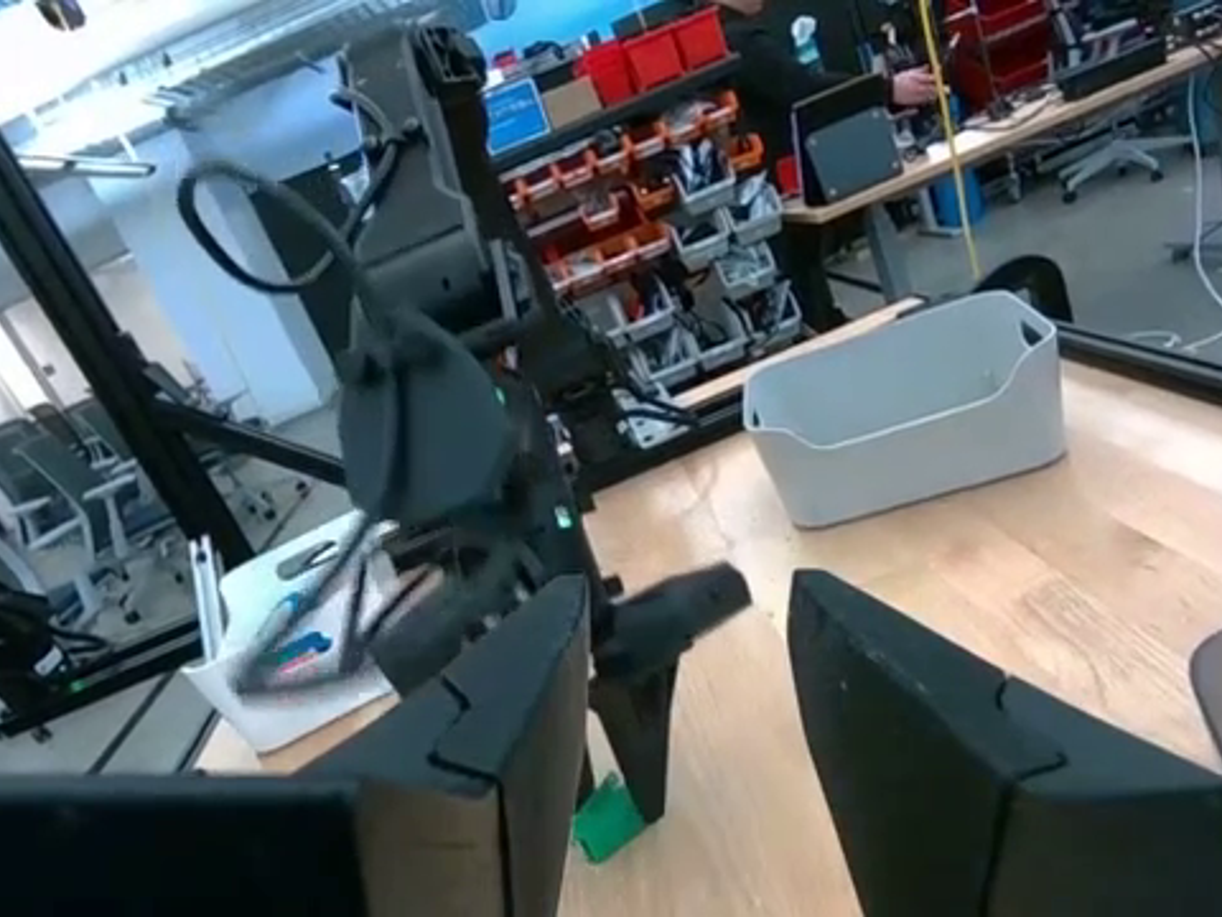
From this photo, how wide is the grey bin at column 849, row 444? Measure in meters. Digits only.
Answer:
0.181
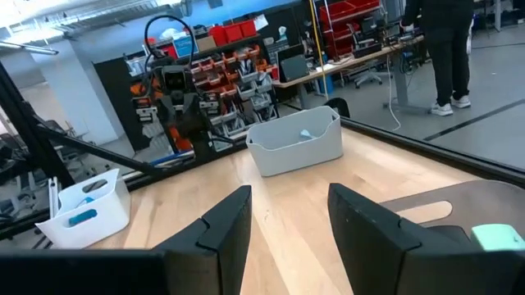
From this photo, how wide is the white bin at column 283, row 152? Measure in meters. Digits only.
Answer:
0.181
